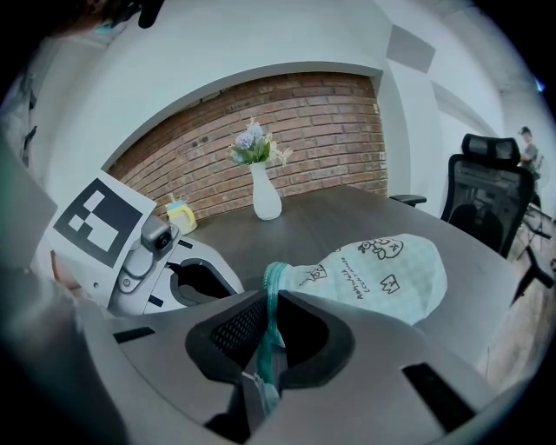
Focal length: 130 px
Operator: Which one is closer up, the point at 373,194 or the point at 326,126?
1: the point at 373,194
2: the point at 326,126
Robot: 1
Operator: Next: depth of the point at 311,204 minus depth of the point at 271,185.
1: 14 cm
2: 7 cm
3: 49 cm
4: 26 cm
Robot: 2
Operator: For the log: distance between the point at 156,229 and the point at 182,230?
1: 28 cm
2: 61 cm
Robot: 2
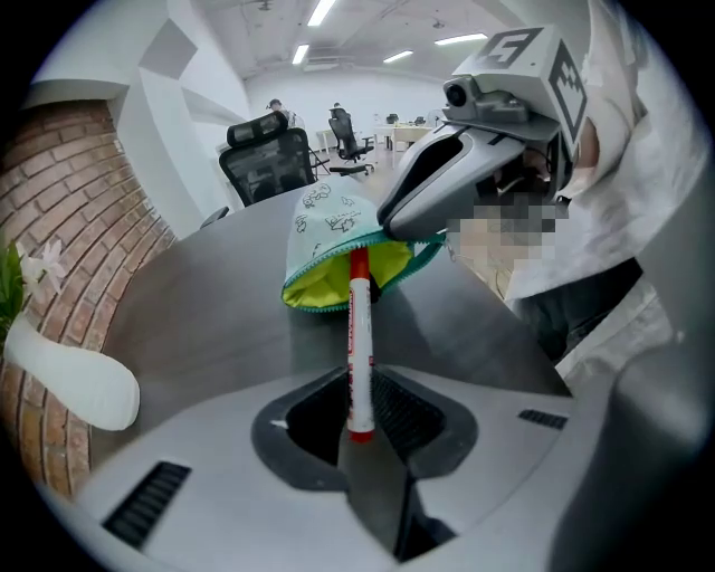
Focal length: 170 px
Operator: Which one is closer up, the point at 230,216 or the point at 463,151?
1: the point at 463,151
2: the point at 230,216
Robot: 1
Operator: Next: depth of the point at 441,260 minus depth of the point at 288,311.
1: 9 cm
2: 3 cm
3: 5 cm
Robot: 2
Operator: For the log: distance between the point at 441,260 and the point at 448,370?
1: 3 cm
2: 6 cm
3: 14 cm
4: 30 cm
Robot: 3
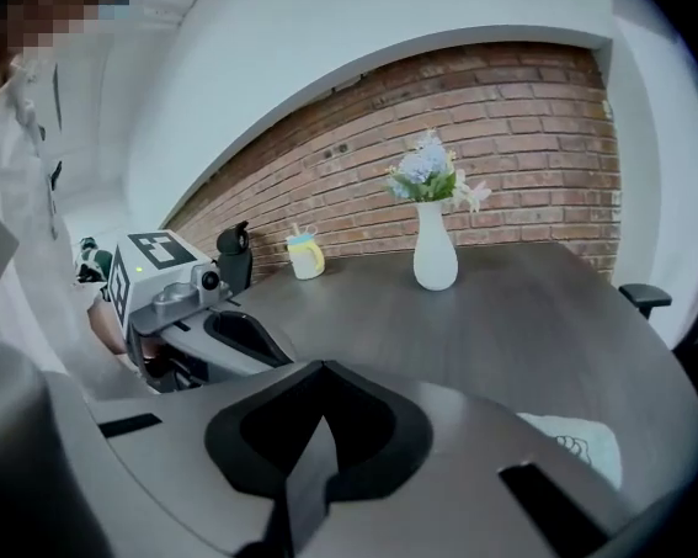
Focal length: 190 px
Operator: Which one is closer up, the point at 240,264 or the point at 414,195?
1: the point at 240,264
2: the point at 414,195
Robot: 2
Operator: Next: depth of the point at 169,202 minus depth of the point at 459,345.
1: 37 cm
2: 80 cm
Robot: 2
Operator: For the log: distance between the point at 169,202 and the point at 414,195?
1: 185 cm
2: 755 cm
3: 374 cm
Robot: 1
